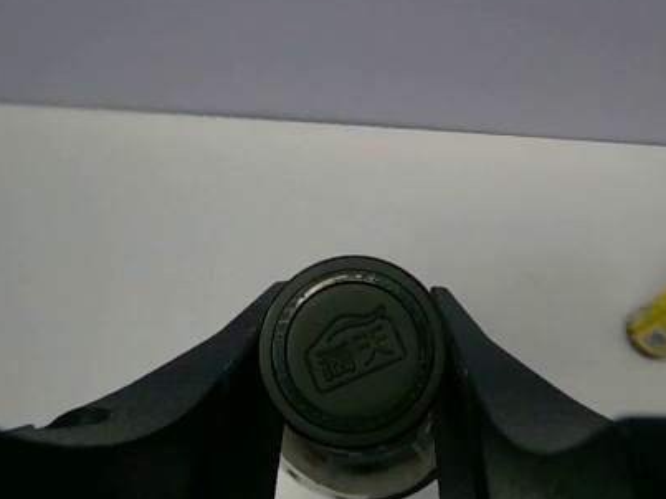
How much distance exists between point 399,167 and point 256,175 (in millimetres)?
127

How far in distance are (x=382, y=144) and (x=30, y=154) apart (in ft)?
1.021

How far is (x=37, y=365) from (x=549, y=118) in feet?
1.568

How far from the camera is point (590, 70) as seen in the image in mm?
524

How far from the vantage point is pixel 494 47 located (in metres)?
0.507

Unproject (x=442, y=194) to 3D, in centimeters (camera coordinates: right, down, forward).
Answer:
(9.8, -5.0, 57.2)

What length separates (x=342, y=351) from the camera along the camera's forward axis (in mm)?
109

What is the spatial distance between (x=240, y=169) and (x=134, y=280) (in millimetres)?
131

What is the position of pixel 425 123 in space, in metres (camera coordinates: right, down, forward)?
(0.088, -0.119, 0.601)

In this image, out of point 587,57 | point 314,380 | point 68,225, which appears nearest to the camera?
point 314,380

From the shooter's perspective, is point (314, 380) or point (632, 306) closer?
point (314, 380)

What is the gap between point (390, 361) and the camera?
0.353 ft

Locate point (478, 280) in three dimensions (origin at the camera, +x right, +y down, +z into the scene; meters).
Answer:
(0.123, 0.026, 0.540)

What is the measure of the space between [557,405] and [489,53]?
1.575 feet

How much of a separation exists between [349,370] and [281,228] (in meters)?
0.453

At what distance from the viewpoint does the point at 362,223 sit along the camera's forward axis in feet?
1.835

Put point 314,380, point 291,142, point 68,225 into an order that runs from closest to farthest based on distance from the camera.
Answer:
1. point 314,380
2. point 68,225
3. point 291,142

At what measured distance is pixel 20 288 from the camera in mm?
533

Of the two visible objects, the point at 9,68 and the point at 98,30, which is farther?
the point at 9,68

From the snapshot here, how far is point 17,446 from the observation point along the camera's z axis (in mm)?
44

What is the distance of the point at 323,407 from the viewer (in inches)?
4.14

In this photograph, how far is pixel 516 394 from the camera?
84 mm
